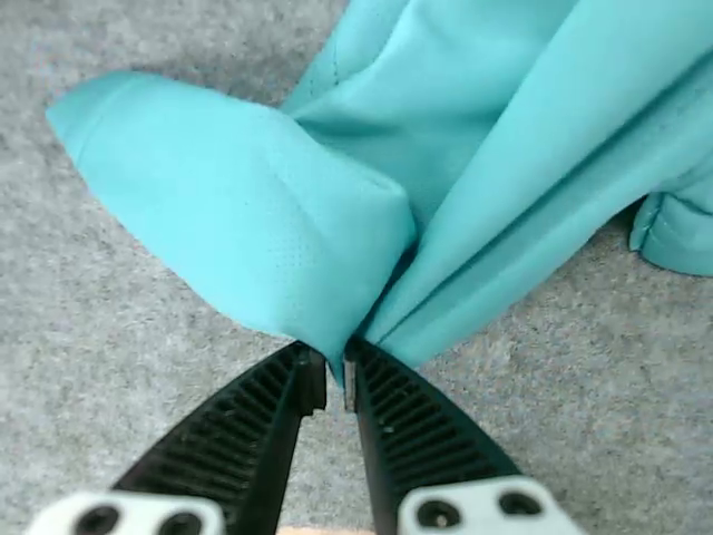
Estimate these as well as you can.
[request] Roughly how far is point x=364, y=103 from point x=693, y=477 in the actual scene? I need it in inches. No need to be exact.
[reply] 7 inches
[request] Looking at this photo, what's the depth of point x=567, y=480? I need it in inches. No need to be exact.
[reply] The depth is 7 inches.
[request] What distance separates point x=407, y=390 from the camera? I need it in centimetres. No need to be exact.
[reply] It's roughly 11 centimetres from the lens.
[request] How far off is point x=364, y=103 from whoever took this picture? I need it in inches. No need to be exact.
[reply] Close to 5 inches.
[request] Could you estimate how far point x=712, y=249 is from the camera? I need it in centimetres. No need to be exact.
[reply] That's 14 centimetres.
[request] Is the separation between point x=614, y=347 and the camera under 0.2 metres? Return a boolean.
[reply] true
